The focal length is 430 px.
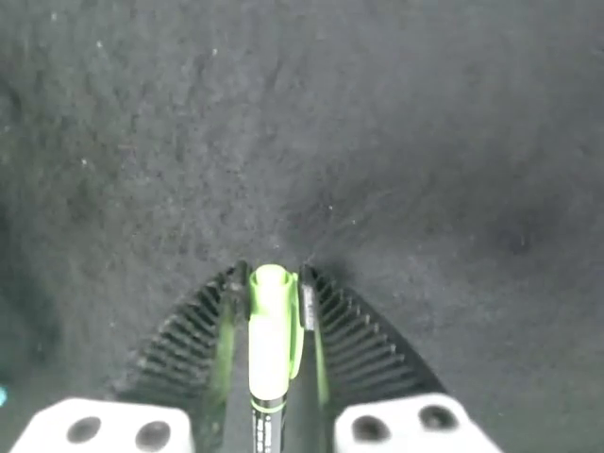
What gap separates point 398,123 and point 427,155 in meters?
0.013

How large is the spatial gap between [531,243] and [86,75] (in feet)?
0.455

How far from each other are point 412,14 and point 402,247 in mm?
66

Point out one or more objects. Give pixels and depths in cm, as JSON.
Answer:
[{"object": "green marker", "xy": [269, 334], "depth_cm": 12.6}]

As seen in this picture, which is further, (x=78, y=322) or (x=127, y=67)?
(x=78, y=322)

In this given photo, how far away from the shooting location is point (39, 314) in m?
0.153

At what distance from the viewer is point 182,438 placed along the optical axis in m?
0.072

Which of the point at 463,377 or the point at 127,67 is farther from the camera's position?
the point at 463,377

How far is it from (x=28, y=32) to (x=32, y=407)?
0.145 m

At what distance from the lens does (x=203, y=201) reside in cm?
13.1

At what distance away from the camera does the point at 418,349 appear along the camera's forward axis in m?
0.153

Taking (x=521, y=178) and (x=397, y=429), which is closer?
(x=397, y=429)

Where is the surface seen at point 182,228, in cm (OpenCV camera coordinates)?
(-3.6, 0.2, 13.6)

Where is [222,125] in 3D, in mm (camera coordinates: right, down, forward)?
(-21, -28, 121)

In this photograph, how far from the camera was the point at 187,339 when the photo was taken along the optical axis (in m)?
0.096

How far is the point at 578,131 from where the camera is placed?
0.387 ft

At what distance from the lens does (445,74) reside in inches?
4.44

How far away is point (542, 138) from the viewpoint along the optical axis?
0.119 metres
